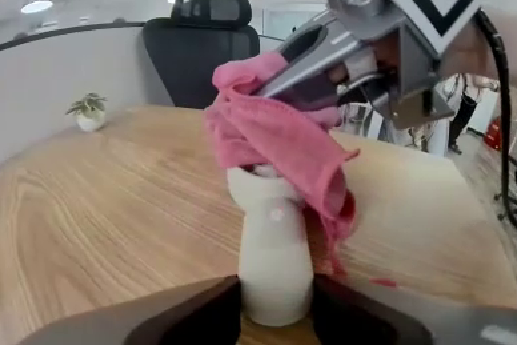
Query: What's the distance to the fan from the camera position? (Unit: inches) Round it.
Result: 4 in
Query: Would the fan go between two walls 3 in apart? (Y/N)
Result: Y
